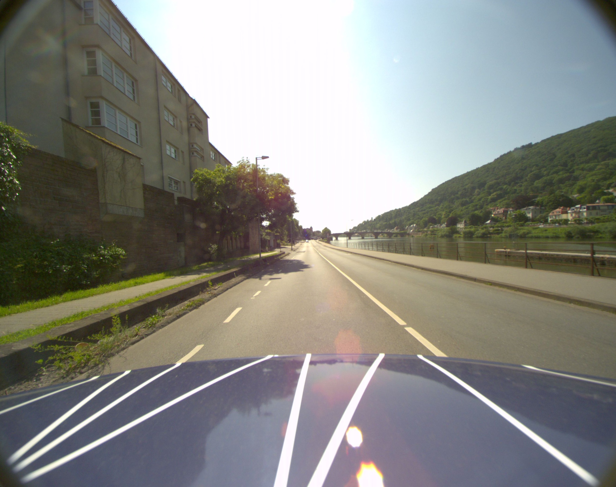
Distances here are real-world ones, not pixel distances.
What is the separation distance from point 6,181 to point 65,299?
11.8ft

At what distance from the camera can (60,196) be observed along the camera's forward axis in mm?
7416

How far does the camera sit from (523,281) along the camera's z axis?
738 centimetres

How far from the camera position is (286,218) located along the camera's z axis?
876 inches

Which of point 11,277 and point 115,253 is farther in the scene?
point 115,253

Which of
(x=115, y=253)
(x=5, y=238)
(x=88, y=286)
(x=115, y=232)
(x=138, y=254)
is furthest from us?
(x=138, y=254)

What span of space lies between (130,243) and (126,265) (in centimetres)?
105

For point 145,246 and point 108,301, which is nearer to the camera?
point 108,301

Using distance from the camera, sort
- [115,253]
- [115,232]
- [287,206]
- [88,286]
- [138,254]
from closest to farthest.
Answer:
[88,286] < [115,253] < [115,232] < [138,254] < [287,206]

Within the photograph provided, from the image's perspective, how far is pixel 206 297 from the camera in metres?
6.83

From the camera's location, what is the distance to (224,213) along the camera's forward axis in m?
21.0

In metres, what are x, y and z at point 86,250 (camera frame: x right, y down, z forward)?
(-7.62, 0.18, 7.41)

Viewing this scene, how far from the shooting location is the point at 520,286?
684cm

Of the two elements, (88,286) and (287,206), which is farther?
(287,206)

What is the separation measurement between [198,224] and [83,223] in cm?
857

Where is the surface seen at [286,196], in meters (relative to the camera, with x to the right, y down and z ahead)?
(-1.75, -3.82, 16.64)

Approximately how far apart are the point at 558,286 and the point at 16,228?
15832 millimetres

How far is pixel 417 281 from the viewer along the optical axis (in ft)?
28.7

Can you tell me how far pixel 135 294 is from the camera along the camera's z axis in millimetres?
6920

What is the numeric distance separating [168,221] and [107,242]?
4.25 meters

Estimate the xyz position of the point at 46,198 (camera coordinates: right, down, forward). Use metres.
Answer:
(-8.50, -1.53, 7.01)

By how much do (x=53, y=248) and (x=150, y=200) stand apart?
19.5ft

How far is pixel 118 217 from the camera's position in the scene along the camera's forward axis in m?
9.37
